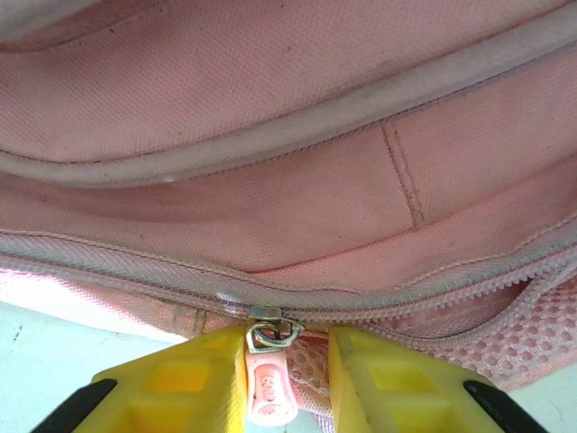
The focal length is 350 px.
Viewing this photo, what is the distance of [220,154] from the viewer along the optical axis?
7.0cm

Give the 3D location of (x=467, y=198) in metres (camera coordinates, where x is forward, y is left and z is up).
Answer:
(0.079, -0.041, 0.004)

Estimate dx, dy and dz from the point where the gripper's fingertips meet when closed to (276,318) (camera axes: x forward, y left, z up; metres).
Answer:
(-0.009, 0.004, 0.009)

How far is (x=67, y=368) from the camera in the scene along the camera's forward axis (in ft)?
0.467

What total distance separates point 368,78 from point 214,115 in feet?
0.096

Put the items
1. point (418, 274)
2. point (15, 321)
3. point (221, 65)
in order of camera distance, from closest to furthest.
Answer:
point (221, 65) → point (418, 274) → point (15, 321)

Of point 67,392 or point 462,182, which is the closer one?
point 462,182

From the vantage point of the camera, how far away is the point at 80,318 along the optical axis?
10.5 cm

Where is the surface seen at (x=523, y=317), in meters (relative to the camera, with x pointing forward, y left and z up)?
(0.092, -0.063, -0.027)

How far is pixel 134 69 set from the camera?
0.212ft

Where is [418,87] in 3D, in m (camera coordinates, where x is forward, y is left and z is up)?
(0.064, -0.024, 0.023)

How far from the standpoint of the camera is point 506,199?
81mm

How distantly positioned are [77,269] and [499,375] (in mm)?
111

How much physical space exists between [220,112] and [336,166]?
0.027m

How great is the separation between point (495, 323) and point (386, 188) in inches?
1.92

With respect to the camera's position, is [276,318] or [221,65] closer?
[221,65]

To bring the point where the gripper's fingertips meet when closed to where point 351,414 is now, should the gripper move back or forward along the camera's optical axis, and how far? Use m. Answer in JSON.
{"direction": "back", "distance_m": 0.026}

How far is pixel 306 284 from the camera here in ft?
0.280

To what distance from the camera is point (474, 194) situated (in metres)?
0.079

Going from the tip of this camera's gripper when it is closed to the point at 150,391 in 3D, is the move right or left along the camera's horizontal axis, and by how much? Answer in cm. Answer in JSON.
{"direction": "left", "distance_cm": 2.6}

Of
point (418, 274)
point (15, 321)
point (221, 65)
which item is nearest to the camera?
point (221, 65)

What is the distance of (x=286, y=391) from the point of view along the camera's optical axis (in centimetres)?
8.9

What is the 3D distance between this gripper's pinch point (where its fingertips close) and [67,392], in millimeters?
109

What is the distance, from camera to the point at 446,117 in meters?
0.070

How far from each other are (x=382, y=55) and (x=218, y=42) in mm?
29

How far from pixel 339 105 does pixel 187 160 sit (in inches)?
1.25

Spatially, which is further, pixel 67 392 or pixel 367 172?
pixel 67 392
